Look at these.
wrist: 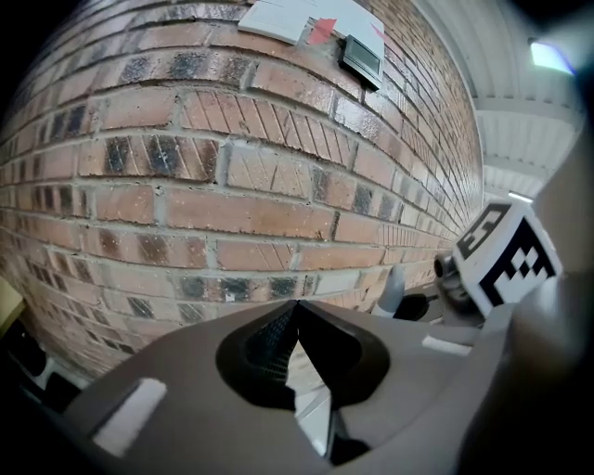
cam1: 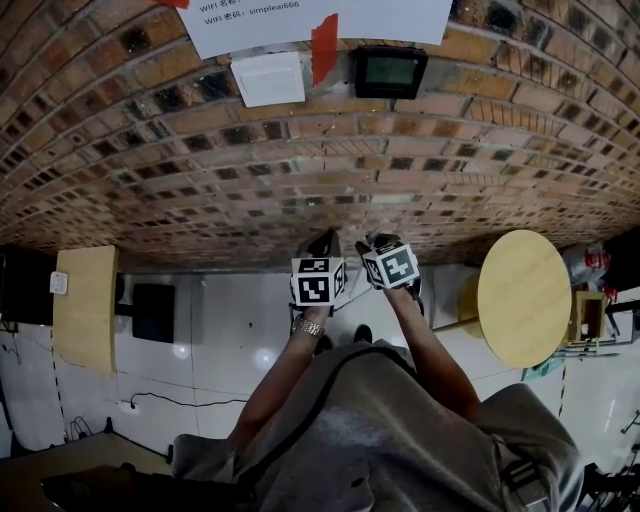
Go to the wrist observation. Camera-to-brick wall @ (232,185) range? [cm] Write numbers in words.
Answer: sixteen centimetres
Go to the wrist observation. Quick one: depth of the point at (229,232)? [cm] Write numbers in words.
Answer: eighteen centimetres
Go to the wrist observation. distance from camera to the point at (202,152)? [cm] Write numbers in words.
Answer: thirteen centimetres
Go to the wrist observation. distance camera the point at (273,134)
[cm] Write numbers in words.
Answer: fifteen centimetres
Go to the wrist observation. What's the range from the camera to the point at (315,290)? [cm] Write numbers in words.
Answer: twenty-seven centimetres
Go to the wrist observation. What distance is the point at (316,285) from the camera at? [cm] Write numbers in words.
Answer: twenty-seven centimetres
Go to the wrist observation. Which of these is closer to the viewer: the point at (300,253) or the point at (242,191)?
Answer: the point at (242,191)
